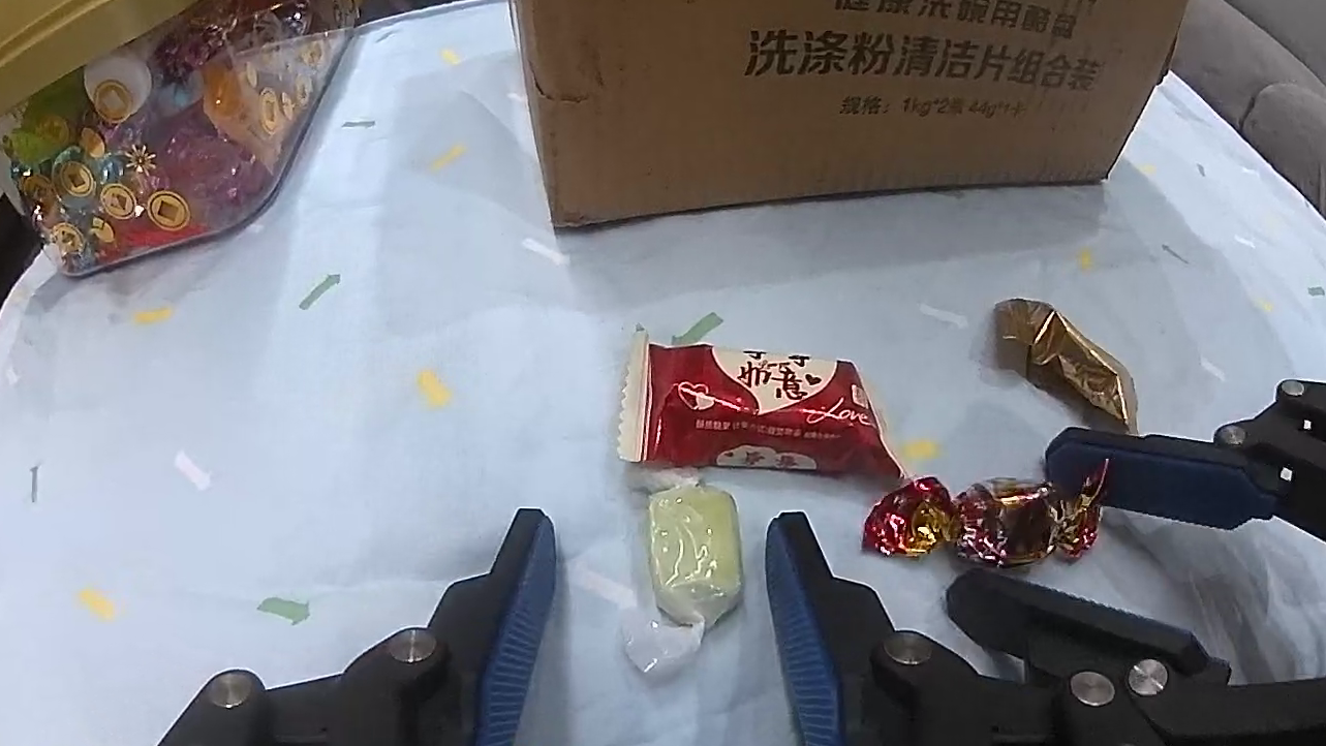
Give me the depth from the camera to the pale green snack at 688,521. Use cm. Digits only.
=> 12.2
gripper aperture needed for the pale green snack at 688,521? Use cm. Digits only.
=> 1.7
